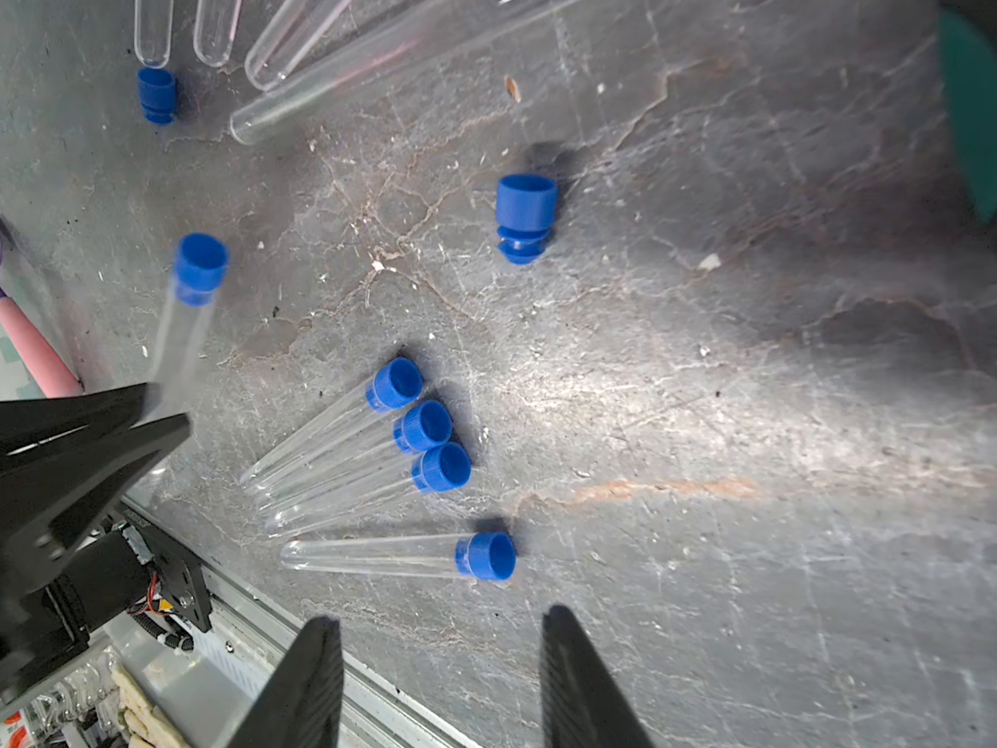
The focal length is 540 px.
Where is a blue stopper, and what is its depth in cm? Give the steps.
Pixel: (486, 553)
Endpoints: (455, 556), (516, 556)
Size in the image = 516 - 455 = 61 px
True size ≈ 2.3 cm
Depth = focal length * true size / size in the image = 540 * 2.3 / 61 = 20.4 cm
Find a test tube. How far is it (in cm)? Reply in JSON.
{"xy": [433, 556], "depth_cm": 23.2}
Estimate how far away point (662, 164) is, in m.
0.128
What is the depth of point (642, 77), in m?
0.125
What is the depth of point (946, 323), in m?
0.105
